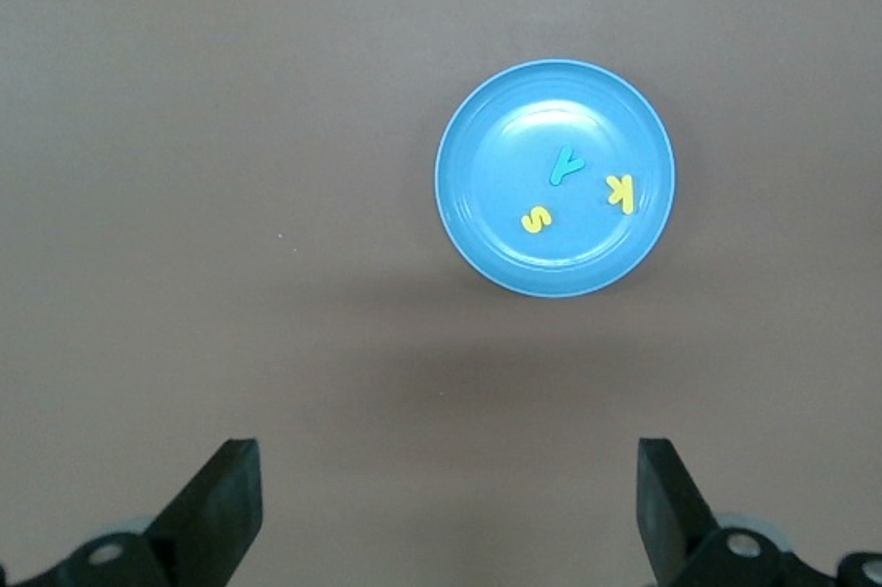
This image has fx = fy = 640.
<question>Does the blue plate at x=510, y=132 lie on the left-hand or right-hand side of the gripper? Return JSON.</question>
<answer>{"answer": "right"}</answer>
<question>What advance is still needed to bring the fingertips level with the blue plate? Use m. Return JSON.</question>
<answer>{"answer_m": 0.386}</answer>
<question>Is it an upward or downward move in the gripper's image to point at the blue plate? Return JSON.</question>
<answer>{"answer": "up"}</answer>
